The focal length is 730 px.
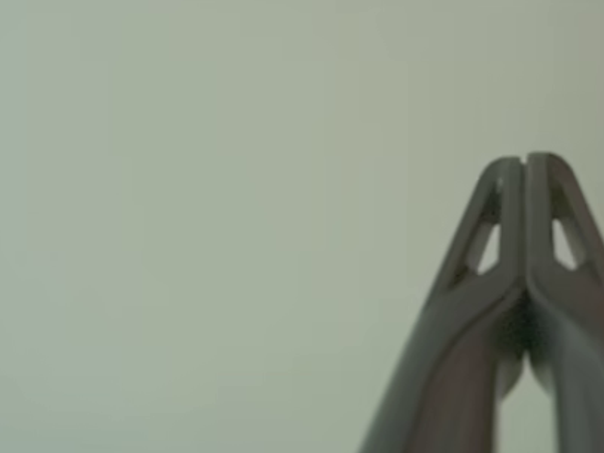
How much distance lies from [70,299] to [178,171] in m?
0.254

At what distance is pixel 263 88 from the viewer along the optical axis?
80.8 centimetres

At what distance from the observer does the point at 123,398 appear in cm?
116.5

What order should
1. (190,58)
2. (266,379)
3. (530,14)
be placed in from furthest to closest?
(266,379), (190,58), (530,14)

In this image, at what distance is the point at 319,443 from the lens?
1203 millimetres

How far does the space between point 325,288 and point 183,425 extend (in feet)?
1.140

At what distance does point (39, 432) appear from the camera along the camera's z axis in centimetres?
123.0

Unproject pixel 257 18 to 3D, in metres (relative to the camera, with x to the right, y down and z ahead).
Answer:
(-0.045, -0.208, 0.757)

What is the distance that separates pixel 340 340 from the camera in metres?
1.048

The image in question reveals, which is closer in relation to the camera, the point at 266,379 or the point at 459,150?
the point at 459,150

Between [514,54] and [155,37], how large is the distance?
368 millimetres

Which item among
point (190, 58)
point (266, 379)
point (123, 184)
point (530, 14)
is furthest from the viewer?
point (266, 379)

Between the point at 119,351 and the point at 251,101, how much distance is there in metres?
0.440

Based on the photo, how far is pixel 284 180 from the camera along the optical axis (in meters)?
0.884

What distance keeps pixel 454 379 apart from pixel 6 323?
108.4 cm

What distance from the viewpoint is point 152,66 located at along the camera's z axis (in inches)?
31.85

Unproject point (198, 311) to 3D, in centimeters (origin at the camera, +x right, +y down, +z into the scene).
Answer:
(-12.4, 10.6, 103.5)

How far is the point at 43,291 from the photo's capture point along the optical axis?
103.8 cm

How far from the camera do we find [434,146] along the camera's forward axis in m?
0.827

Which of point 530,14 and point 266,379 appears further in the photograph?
point 266,379

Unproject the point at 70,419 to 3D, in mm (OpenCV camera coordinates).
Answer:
(-313, 268, 1206)

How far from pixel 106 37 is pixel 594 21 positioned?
0.499 metres

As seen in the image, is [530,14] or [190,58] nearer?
[530,14]
